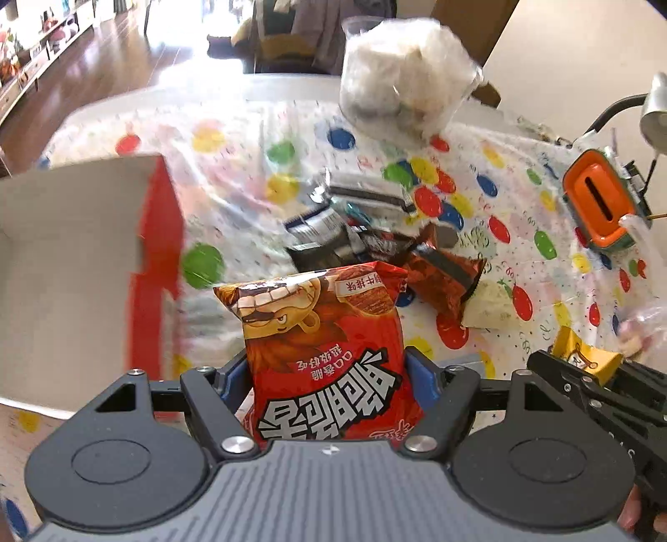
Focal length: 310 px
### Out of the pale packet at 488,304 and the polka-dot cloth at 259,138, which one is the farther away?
polka-dot cloth

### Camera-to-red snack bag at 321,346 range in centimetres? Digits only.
12.6

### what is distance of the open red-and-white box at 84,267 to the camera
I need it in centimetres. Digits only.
26.5

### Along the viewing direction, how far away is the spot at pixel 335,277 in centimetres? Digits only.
13.8

